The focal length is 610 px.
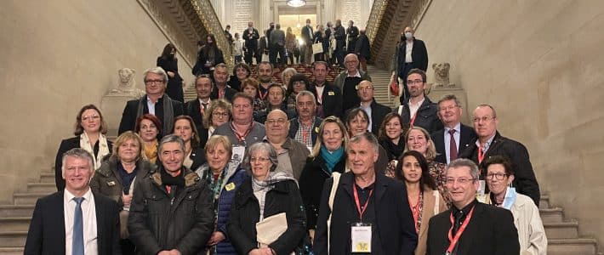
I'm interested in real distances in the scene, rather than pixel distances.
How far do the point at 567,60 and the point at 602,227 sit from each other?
2053 millimetres

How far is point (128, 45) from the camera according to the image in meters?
14.0

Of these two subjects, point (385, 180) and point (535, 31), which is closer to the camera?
point (385, 180)

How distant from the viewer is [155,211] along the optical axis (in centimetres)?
437

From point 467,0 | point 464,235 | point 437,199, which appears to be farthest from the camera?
point 467,0

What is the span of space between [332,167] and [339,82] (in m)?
3.64

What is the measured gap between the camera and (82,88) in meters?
10.5

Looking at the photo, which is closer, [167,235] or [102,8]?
[167,235]

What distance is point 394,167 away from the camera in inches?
192

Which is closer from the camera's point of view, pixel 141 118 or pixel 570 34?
pixel 141 118

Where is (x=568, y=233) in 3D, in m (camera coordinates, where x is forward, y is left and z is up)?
(6.48, -2.84, -1.13)

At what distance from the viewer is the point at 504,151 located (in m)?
4.92

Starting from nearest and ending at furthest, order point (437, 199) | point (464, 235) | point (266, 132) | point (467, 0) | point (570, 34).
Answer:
point (464, 235) < point (437, 199) < point (266, 132) < point (570, 34) < point (467, 0)

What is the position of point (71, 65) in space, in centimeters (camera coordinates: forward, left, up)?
(1008, 381, 104)

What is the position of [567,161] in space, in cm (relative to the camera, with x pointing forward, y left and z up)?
(693, -303, -39)

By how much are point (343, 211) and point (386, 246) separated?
37 cm

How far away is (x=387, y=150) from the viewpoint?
575 centimetres

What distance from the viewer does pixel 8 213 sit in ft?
23.0

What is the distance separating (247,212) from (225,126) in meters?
1.81

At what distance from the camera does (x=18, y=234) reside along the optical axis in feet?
20.5

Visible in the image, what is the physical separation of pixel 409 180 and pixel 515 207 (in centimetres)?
75

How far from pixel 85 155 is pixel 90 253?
67 cm

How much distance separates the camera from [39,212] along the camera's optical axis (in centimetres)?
404
